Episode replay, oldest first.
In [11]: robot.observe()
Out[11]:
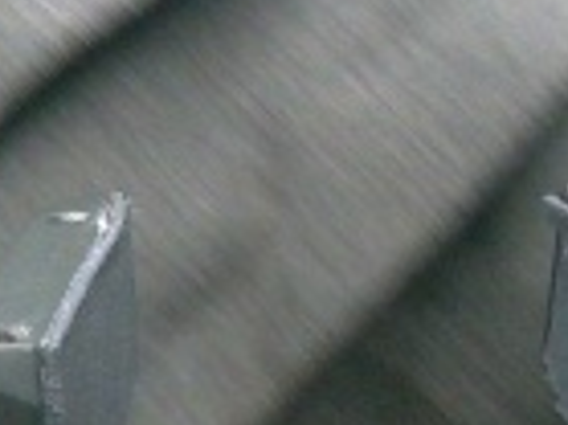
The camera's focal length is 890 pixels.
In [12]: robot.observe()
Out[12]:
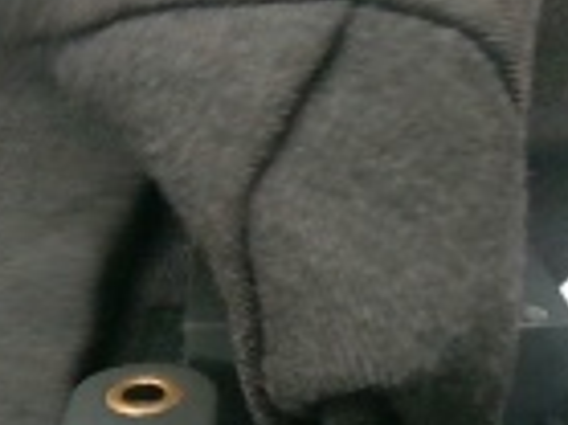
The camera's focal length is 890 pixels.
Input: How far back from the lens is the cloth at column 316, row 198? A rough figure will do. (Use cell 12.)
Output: 79 millimetres
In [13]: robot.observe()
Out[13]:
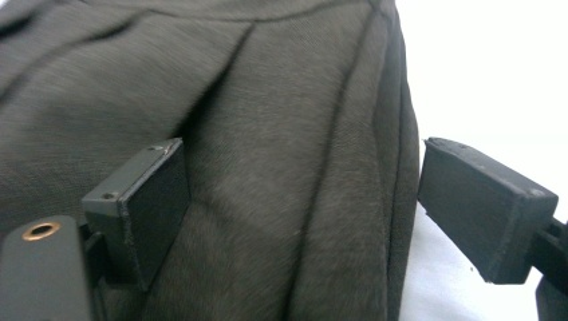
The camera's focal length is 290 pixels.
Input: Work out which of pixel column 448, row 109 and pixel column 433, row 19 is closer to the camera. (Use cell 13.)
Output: pixel column 448, row 109
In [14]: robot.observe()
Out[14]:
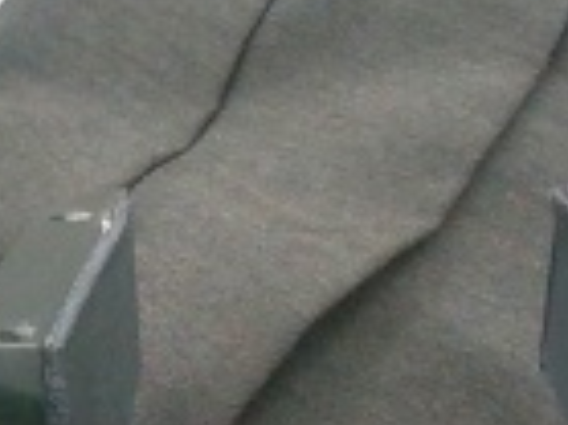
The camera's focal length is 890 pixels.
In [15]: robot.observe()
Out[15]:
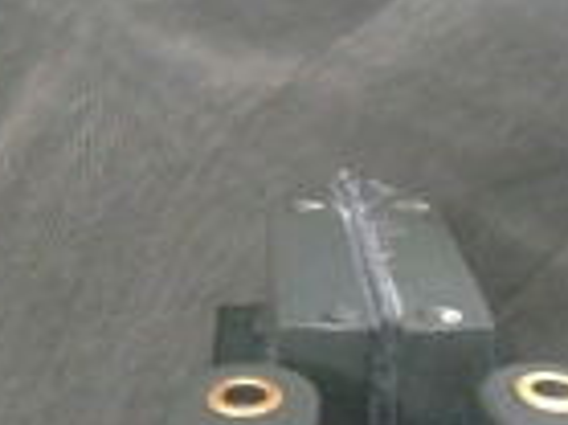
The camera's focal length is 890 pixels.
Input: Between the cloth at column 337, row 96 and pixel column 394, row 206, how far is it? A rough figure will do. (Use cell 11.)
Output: 24 millimetres
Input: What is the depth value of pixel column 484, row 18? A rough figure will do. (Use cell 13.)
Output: 159 millimetres
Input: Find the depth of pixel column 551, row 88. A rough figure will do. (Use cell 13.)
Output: 131 millimetres
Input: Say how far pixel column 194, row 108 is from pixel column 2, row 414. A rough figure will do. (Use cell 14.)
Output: 115 millimetres
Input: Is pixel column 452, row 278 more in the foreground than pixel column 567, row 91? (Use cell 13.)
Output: yes
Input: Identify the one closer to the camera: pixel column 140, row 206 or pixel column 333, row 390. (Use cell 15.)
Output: pixel column 333, row 390
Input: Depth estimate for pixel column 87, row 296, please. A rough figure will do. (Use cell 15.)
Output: 147 millimetres
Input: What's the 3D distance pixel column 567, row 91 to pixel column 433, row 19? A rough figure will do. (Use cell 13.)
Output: 75 millimetres
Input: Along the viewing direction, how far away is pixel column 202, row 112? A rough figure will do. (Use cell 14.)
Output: 184 millimetres
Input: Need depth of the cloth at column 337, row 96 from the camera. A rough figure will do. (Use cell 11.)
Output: 160 millimetres
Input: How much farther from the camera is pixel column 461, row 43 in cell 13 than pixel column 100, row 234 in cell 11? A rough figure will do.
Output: 44 millimetres
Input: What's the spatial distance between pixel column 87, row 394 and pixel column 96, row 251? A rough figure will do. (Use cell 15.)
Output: 24 millimetres
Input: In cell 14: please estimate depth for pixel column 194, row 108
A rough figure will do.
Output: 184 millimetres
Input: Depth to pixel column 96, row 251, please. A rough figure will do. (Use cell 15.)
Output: 150 millimetres
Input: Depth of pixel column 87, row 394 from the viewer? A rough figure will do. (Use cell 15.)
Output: 141 millimetres
